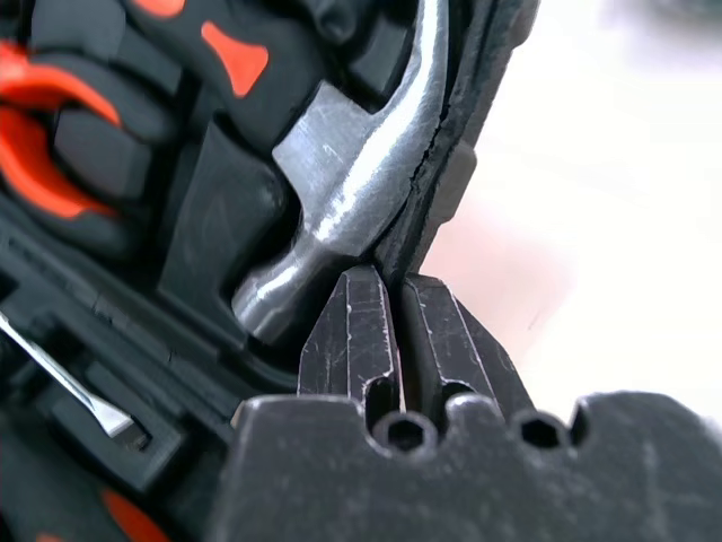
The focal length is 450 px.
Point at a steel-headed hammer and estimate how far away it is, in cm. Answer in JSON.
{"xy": [351, 192], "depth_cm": 8.4}
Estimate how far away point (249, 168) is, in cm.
9.2
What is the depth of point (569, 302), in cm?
19.3
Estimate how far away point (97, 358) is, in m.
0.124
